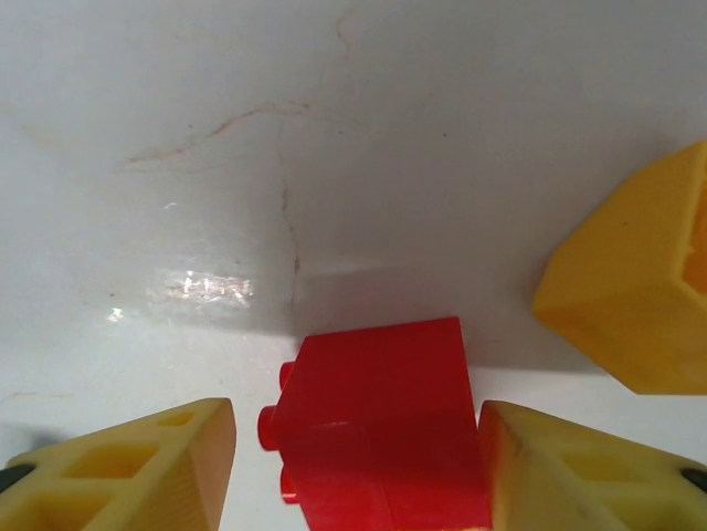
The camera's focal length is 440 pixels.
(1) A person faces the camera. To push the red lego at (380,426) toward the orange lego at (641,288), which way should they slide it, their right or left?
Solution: Left
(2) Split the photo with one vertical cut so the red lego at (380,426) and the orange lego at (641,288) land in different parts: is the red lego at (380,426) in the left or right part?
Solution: Left
